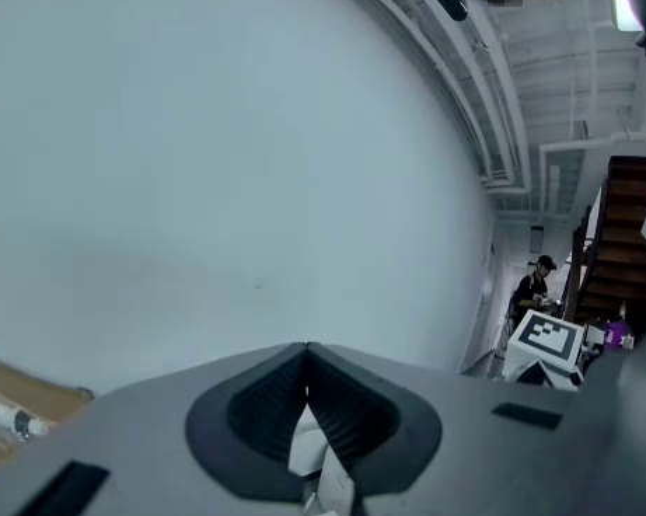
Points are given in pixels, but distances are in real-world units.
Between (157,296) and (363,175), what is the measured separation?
2.569 ft

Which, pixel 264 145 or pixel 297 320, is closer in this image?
pixel 264 145

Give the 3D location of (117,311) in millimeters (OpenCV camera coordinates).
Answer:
(-465, 136, 351)

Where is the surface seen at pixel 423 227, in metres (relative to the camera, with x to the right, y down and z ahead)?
(0.560, -0.160, 1.117)

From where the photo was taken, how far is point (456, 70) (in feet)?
3.396

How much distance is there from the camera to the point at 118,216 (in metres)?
0.336

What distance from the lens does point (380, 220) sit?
870 millimetres

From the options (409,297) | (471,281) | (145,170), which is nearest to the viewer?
(145,170)

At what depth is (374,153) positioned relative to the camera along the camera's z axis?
0.816m

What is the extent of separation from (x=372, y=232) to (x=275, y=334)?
1.733 ft

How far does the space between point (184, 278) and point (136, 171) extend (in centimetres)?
27.7

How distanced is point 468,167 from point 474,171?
0.207 meters

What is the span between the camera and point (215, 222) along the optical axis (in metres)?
0.478

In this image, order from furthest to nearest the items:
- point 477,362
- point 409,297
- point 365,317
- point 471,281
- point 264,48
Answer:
point 477,362, point 471,281, point 409,297, point 365,317, point 264,48

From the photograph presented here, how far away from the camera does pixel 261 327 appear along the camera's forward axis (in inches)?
23.13

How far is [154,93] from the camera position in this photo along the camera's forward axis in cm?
32.8

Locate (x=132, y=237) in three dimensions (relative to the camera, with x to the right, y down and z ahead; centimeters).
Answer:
(-42.3, -3.8, 36.2)

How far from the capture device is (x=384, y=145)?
855mm

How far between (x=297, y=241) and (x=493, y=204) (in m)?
3.118

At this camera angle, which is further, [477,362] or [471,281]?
[477,362]

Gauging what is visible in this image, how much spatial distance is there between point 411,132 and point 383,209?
53.0cm

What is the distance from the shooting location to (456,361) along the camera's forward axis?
189.0 centimetres

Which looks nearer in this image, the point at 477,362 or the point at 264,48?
the point at 264,48
